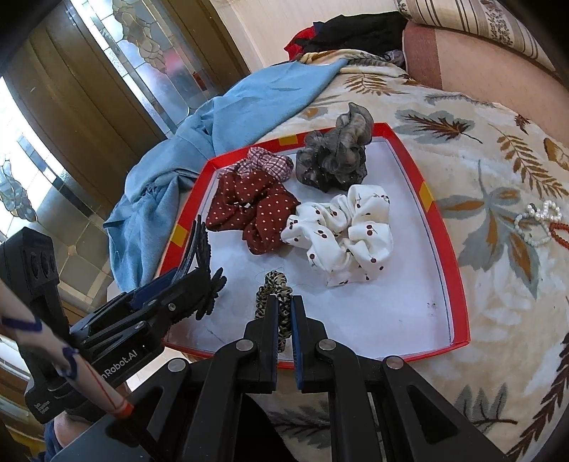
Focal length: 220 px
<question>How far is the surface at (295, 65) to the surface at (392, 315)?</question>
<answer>about 70 cm</answer>
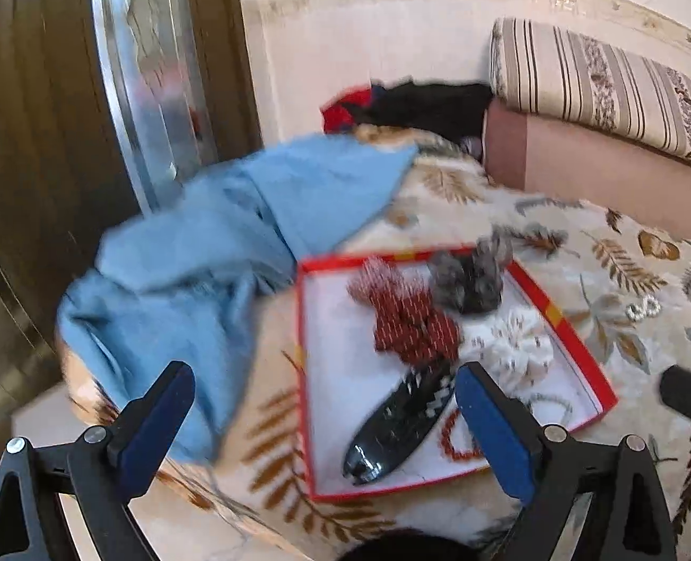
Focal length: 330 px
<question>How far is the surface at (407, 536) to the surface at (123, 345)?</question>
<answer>about 36 cm</answer>
